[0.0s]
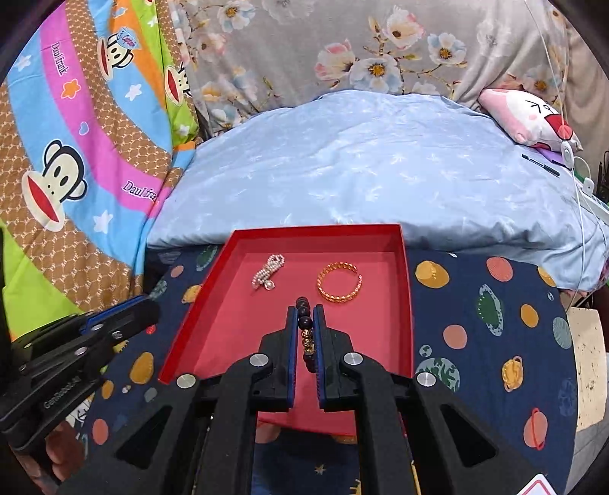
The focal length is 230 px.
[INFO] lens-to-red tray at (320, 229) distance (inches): 12.3
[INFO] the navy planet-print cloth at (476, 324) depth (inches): 8.3
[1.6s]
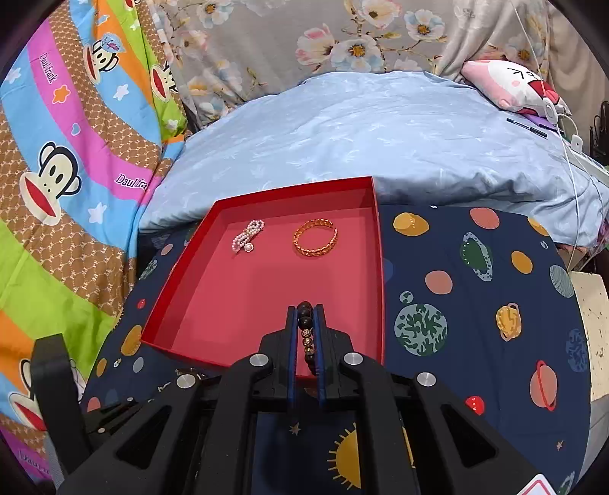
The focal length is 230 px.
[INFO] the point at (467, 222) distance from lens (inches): 10.0
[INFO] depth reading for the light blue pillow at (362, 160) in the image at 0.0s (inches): 17.9
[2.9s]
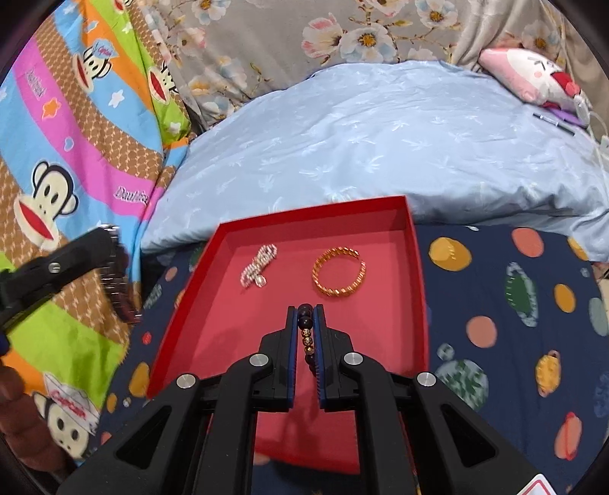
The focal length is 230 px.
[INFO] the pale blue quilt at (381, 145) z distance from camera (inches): 13.0
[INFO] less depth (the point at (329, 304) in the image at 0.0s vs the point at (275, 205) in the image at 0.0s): point at (329, 304) in the image at 0.0s
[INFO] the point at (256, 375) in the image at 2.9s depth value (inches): 2.8
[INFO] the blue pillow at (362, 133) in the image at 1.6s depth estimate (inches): 16.4
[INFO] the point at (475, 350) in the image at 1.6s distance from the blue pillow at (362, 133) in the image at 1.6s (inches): 16.5
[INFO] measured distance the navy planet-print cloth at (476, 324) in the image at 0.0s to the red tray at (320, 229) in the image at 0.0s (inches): 9.2
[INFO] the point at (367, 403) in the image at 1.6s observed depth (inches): 2.3
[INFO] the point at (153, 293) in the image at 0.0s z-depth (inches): 14.3
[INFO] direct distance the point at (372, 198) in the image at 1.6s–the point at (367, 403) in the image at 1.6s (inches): 10.2
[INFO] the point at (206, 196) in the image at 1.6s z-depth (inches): 15.5
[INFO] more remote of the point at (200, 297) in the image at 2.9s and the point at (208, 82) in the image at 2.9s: point at (208, 82) in the image at 2.9s
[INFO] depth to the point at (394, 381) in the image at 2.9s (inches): 2.9
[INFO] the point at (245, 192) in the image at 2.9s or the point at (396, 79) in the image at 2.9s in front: point at (245, 192) in the image at 2.9s
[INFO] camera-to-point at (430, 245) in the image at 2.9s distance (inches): 9.1
